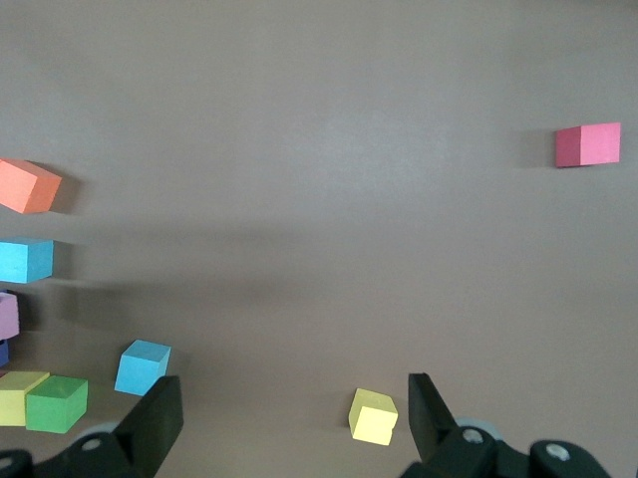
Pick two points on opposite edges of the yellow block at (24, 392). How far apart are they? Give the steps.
True size ≈ 8.4 cm
Opposite edges: (24, 371), (24, 425)
Size in pixels = 425 − 371 = 54 px
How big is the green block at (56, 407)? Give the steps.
True size ≈ 9.0 cm
Opposite edges: (56, 375), (56, 432)
Size in pixels = 432 − 375 = 57 px
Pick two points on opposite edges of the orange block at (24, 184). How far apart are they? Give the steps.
True size ≈ 7.3 cm
Opposite edges: (14, 209), (33, 164)
Size in pixels = √((33 − 14)² + (209 − 164)²) = 49 px
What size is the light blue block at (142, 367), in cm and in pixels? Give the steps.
True size ≈ 8.2 cm
Opposite edges: (137, 395), (148, 342)
Size in pixels = √((148 − 137)² + (395 − 342)²) = 54 px
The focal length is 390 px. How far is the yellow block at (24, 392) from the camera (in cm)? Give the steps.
Distance from the camera = focal length × true size ÷ size in pixels = 390 × 8.4 ÷ 54 = 60.7 cm
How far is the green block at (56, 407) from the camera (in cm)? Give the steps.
Distance from the camera = focal length × true size ÷ size in pixels = 390 × 9.0 ÷ 57 = 61.6 cm
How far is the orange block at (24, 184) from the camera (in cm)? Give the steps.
Distance from the camera = focal length × true size ÷ size in pixels = 390 × 7.3 ÷ 49 = 58.1 cm
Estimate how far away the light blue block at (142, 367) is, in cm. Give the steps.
Distance from the camera = focal length × true size ÷ size in pixels = 390 × 8.2 ÷ 54 = 59.2 cm
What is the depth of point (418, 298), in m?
0.660
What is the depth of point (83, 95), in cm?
59.2
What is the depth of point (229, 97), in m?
0.602
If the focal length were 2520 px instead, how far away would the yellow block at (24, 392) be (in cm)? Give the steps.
Distance from the camera = focal length × true size ÷ size in pixels = 2520 × 8.4 ÷ 54 = 392.0 cm
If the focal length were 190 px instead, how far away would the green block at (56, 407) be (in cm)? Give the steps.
Distance from the camera = focal length × true size ÷ size in pixels = 190 × 9.0 ÷ 57 = 30.0 cm
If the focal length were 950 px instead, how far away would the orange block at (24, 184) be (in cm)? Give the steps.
Distance from the camera = focal length × true size ÷ size in pixels = 950 × 7.3 ÷ 49 = 141.5 cm
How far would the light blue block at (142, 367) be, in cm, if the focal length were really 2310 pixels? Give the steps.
Distance from the camera = focal length × true size ÷ size in pixels = 2310 × 8.2 ÷ 54 = 350.8 cm
